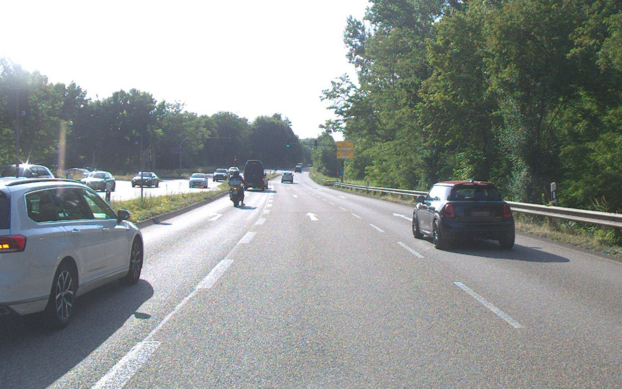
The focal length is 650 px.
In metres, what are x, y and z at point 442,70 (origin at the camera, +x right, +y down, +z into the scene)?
(6.89, -6.17, 33.78)

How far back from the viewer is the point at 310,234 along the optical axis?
1740 cm

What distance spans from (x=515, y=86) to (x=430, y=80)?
13447mm

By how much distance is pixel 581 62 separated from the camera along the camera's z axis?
2204cm

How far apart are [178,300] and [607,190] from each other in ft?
97.8

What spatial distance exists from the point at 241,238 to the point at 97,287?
8.36 metres

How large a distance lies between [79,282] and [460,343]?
13.2 feet

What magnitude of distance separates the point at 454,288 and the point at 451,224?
430cm

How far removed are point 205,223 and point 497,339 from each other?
1650 cm

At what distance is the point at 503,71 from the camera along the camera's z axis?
24.9 metres

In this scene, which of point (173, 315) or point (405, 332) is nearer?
point (405, 332)

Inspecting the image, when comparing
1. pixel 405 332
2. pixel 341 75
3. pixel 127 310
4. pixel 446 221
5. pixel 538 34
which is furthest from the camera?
pixel 341 75

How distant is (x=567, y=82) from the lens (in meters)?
22.3

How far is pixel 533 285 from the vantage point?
30.8ft

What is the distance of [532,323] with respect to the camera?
6.96 metres

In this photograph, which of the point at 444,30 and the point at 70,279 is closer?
the point at 70,279

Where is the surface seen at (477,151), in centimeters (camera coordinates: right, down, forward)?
(909, -225, 3537)

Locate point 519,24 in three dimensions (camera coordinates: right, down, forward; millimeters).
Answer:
(7638, -5953, 23529)

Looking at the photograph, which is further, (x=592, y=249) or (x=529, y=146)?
(x=529, y=146)

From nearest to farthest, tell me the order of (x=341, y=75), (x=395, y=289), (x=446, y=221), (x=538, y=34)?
(x=395, y=289)
(x=446, y=221)
(x=538, y=34)
(x=341, y=75)

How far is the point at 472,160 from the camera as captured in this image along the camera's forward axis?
35.0 metres

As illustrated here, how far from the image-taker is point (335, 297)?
329 inches

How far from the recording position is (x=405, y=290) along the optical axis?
29.3 feet
